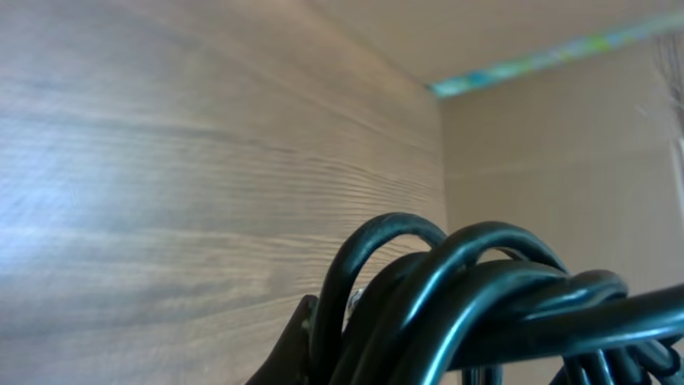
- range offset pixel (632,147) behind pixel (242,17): 7.3 inches
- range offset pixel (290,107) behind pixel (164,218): 6.0 inches
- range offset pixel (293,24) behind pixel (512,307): 18.0 inches
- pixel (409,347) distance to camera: 2.4 inches
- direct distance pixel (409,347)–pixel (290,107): 18.6 inches
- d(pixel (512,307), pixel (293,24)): 21.6 inches
